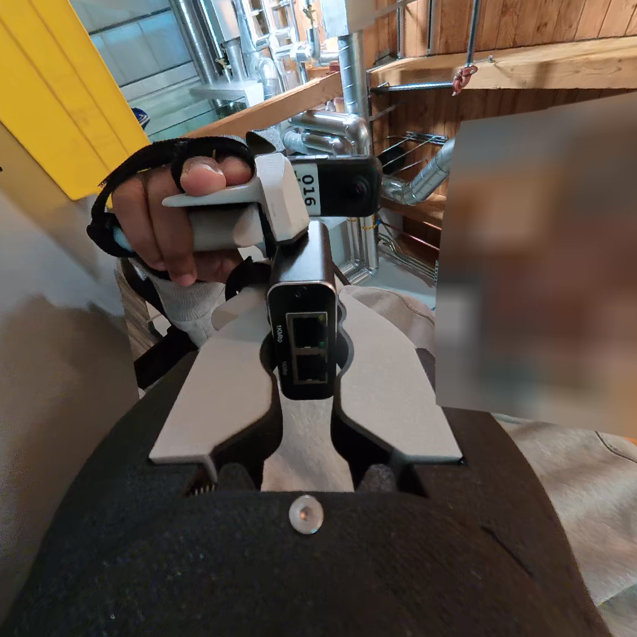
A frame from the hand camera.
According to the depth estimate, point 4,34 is 8 inches from the camera.
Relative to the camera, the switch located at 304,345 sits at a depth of 4 inches.
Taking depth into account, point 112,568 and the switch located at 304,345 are 3 inches apart.
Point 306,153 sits 134 inches from the camera.
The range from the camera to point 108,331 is 8 inches.
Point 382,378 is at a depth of 3 inches.
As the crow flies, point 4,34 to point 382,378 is 15 inches.
